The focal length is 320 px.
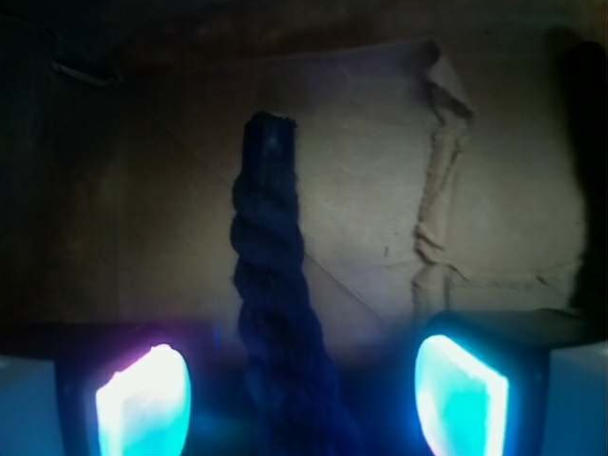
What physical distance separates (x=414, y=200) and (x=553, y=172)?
0.043 meters

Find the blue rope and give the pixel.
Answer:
[273,304]

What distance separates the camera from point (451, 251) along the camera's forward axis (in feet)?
0.308

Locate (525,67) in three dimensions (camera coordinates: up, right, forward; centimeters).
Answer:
(5.0, 6.9, 9.5)

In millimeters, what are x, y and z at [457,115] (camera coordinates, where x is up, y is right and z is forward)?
(34, 47, 96)

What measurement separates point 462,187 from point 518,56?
0.046 meters

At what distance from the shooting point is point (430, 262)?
3.71 inches

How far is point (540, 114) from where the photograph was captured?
93mm

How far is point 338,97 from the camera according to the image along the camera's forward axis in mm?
99

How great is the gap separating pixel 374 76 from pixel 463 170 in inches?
1.58

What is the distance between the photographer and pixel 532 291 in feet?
0.300

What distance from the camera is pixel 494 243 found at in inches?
3.65

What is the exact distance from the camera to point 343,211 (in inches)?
3.83

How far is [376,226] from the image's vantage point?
96 millimetres

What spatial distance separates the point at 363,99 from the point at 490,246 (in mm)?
59
